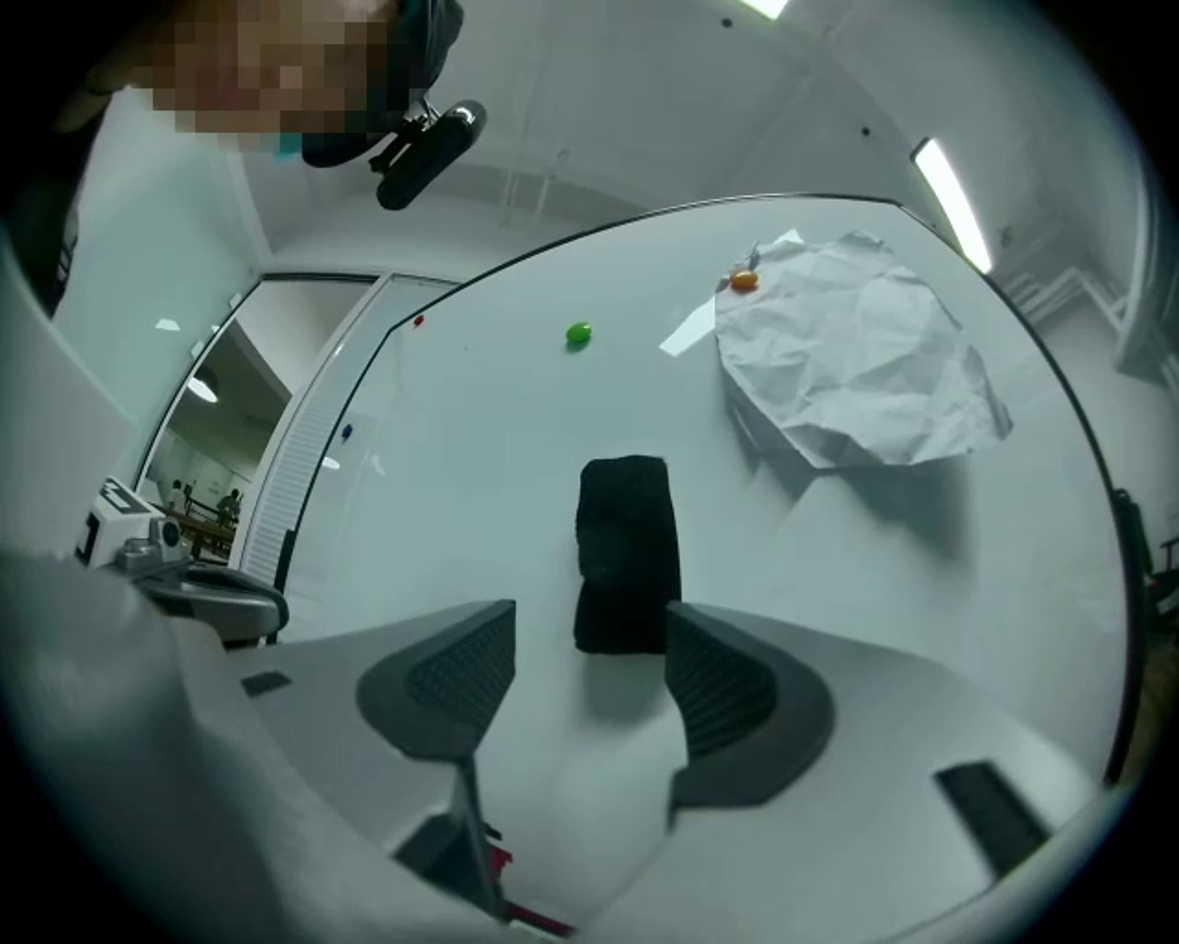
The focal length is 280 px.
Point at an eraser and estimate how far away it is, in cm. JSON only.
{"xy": [625, 554], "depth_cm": 13.8}
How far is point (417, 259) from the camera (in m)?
1.069
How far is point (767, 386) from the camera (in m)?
0.180
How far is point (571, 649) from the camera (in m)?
0.165
